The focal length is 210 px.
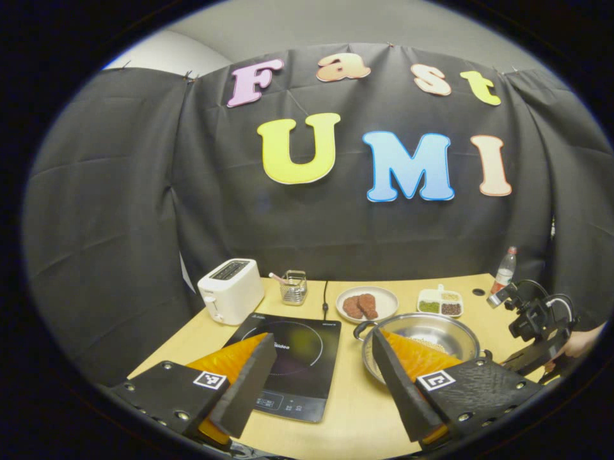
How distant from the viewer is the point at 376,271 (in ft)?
2.673

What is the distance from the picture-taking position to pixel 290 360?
0.379 metres

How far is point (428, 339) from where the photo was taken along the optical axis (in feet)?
1.272

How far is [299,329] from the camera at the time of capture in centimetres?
49.1

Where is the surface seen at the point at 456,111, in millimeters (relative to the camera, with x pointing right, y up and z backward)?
(605, 578, -539)

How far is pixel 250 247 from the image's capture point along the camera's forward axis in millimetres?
917

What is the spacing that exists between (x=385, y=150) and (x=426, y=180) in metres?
0.205

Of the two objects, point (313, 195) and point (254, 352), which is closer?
point (254, 352)

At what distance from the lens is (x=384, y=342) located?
0.376ft

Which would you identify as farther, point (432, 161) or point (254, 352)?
point (432, 161)

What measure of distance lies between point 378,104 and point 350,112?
12.3cm

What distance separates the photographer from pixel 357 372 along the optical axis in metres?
0.356

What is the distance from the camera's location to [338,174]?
741 millimetres

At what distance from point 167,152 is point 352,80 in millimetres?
959

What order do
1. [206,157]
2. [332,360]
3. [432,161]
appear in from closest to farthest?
[332,360]
[432,161]
[206,157]

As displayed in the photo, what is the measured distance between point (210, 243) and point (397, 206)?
0.878 metres

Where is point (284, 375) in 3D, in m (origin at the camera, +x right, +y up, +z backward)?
(-0.057, -0.351, -0.331)

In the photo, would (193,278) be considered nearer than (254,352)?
No

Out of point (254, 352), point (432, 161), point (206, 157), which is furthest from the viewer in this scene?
point (206, 157)

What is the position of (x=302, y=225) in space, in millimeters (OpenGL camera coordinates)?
(-17, 22, -830)

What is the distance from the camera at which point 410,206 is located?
0.710 metres

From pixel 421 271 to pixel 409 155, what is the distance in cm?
55.1

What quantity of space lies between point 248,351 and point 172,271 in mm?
957
